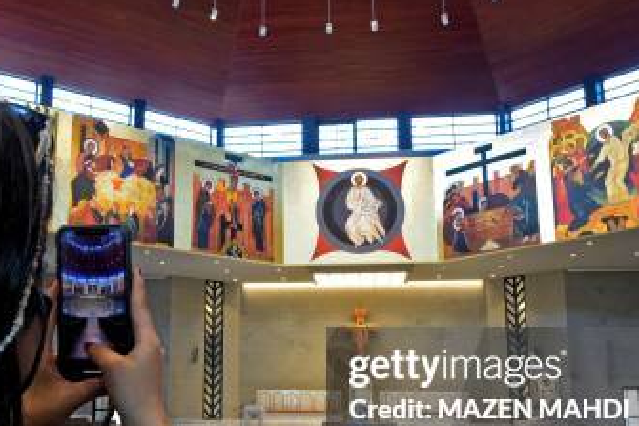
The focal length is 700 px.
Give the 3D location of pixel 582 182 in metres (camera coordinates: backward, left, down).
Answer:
(-16.03, -5.55, -0.62)

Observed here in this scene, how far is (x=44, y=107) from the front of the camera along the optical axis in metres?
15.8

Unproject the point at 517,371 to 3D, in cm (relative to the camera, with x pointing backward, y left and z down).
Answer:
(-1215, -326, 266)

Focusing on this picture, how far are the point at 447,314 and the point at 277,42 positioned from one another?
9.80 meters

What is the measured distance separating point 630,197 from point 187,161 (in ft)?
32.2

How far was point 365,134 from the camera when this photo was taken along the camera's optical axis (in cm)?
1994

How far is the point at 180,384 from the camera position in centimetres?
1880

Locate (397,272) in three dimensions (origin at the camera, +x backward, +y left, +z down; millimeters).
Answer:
(-19182, -2038, 1605)

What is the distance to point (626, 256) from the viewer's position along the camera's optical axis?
18114 millimetres

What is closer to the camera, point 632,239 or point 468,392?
point 468,392

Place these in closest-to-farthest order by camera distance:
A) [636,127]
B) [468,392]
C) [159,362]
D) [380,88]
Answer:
1. [159,362]
2. [468,392]
3. [636,127]
4. [380,88]

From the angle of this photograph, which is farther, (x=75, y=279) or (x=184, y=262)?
(x=184, y=262)

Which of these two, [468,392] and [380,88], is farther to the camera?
[380,88]

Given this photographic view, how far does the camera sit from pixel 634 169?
50.0 feet

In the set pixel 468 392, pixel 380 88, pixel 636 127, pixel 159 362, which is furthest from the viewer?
pixel 380 88

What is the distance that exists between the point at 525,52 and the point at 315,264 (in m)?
6.98

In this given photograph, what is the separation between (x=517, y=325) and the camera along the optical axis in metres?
20.2

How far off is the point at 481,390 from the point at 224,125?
36.6ft

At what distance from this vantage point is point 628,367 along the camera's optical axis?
18.9 metres

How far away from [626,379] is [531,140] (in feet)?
22.5

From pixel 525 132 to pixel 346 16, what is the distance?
4924 millimetres

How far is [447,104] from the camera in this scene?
63.6 feet

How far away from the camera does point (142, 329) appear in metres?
0.91
